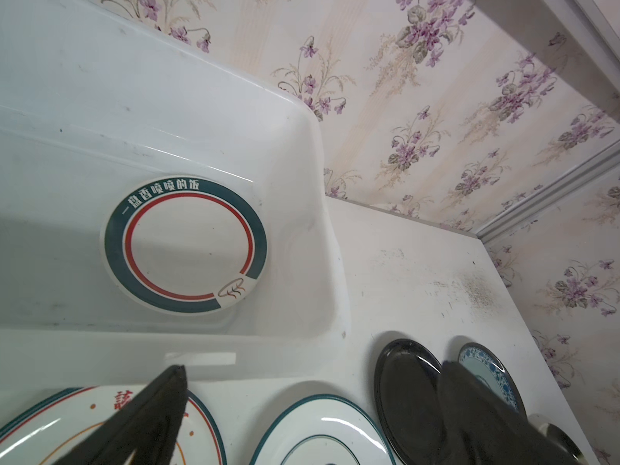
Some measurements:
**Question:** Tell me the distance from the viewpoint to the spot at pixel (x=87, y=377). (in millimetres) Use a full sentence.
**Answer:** The spot at pixel (x=87, y=377) lies at roughly 127 millimeters from the camera.

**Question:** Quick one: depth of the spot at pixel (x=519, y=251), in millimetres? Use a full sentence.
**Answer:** Seen from the camera, the spot at pixel (x=519, y=251) lies at a depth of 711 millimeters.

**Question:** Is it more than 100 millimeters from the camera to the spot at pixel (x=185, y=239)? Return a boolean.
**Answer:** true

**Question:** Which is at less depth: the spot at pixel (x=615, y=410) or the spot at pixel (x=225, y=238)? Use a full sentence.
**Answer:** Of the spot at pixel (x=615, y=410) and the spot at pixel (x=225, y=238), the camera is closer to the spot at pixel (x=225, y=238).

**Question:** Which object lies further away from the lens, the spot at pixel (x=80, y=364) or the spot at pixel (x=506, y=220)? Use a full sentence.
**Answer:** As for the spot at pixel (x=80, y=364) and the spot at pixel (x=506, y=220), the farther away is the spot at pixel (x=506, y=220).

